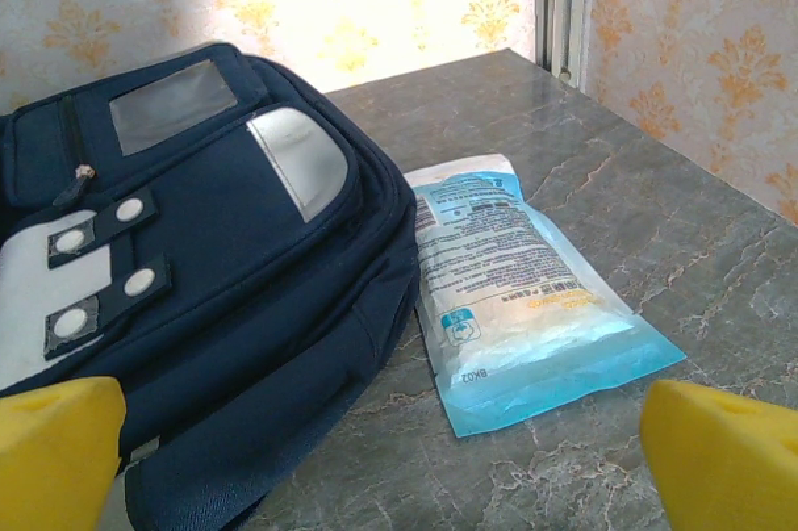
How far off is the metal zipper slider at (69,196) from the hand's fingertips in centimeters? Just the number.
25.8

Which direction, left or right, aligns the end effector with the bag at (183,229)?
left

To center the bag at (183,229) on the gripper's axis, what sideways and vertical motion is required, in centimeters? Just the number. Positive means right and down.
(-9.6, 4.3)

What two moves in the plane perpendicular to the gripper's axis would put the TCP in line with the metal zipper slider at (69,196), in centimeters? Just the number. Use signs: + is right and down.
(-17.3, 4.3)

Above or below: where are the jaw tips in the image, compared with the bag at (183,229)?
below

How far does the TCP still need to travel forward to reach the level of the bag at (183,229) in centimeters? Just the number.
15.0

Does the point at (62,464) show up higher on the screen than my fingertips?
no

